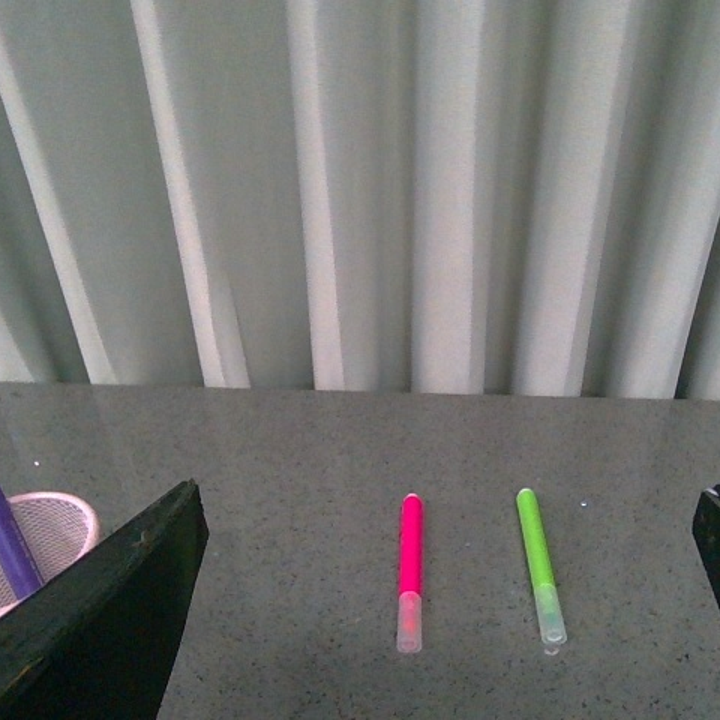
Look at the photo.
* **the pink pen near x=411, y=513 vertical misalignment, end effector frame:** 26 cm down
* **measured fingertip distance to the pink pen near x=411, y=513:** 37 cm
